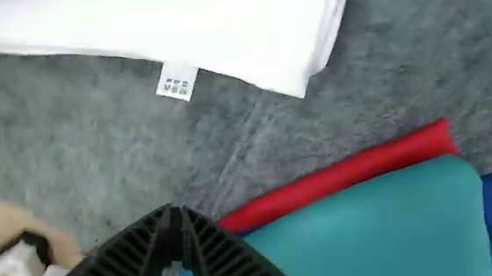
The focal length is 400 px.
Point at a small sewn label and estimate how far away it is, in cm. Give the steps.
Position in the image: (176, 83)
Endpoints: (172, 97), (181, 64)
Size in the image = √((181 - 172)² + (97 - 64)²) = 34 px
Actual size ≈ 1.6 cm
Distance from the camera = focal length · actual size / size in the image = 400 · 1.6 / 34 = 18.8 cm
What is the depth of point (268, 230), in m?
0.174
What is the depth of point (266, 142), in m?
0.196
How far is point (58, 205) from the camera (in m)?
0.224
